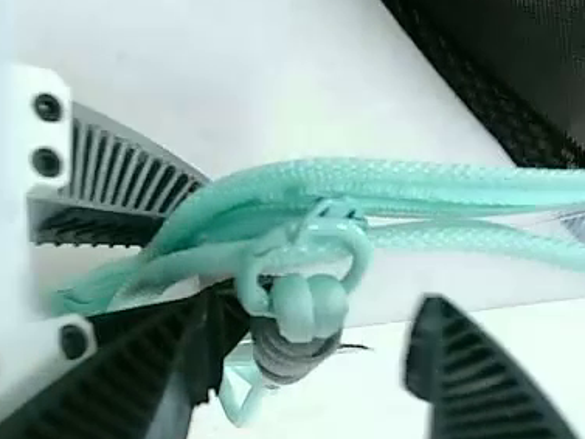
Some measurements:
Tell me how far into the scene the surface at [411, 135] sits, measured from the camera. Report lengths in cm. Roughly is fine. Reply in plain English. In camera coordinates, the surface at [411, 135] has a depth of 44 centimeters.
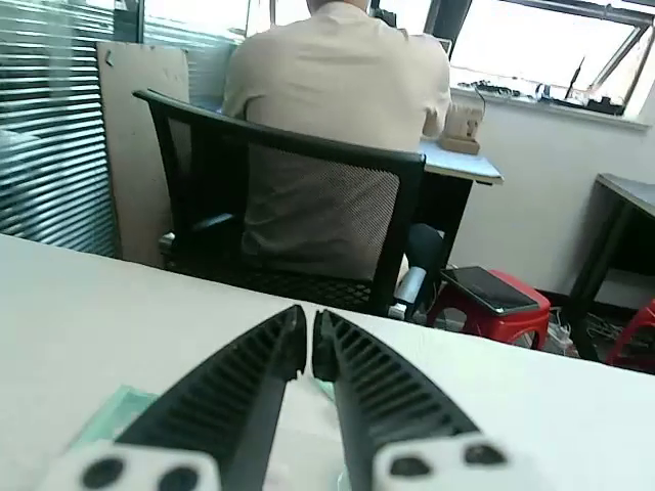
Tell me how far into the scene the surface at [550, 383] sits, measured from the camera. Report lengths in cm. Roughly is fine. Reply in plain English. In camera coordinates, the surface at [550, 383] has a depth of 56 centimeters.
